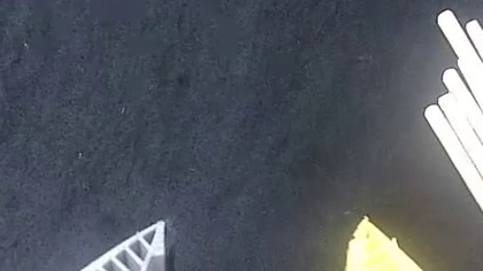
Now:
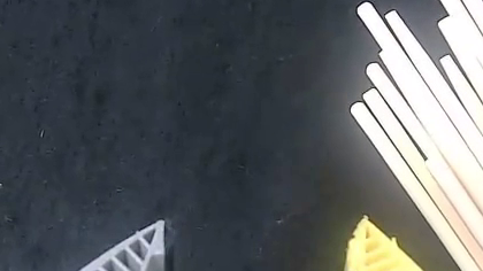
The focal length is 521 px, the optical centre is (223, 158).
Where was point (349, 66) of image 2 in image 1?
[425, 71]
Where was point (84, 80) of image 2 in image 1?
[169, 65]
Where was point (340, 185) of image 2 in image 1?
[408, 184]
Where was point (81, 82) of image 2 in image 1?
[165, 66]
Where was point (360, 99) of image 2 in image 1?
[435, 102]
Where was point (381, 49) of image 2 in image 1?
[459, 57]
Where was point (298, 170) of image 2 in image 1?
[367, 166]
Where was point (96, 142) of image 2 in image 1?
[175, 124]
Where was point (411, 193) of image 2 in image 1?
[478, 198]
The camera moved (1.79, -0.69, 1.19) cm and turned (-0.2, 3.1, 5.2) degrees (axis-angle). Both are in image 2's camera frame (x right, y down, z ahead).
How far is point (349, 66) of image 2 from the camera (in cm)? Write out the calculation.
Same point in image 1: (425, 71)
Lens distortion: small
Without the rotation = (425, 71) rotated by (0.2, -3.1, -5.2) degrees = (385, 54)
Shift in x = 385 - 349 = 36 px
Pixels from centre = 385 - 223 = 162 px
Depth = (focal length * move right - pixels from centre * move ahead) / shift = (521 * 1.79 - 162 * 1.19) / 36 = (932.59 - 192.78) / 36 = 739.81 / 36 = 20.6 cm
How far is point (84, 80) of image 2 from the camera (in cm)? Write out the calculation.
Same point in image 1: (169, 65)
Lens distortion: small
Without the rotation = (169, 65) rotated by (0.2, -3.1, -5.2) degrees = (132, 69)
Shift in x = 132 - 84 = 48 px
Pixels from centre = 132 - 223 = -91 px
Depth = (focal length * move right - pixels from centre * move ahead) / shift = (521 * 1.79 - (-91) * 1.19) / 48 = (932.59 - (-108.29)) / 48 = 1040.88 / 48 = 21.7 cm
